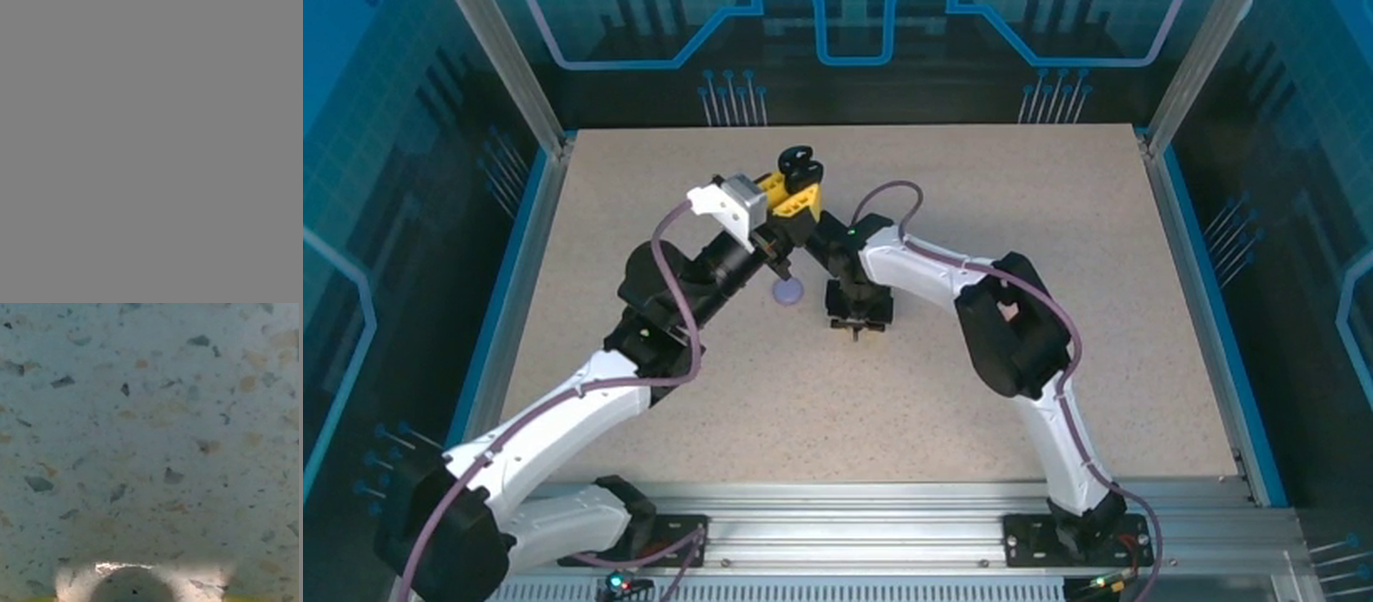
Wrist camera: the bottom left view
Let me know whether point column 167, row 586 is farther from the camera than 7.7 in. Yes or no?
no

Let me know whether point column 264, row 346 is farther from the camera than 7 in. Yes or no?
no

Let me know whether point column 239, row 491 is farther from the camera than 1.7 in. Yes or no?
yes

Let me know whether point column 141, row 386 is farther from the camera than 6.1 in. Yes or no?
no

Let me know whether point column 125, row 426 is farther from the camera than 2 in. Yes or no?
yes

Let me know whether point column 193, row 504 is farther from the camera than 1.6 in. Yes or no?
yes

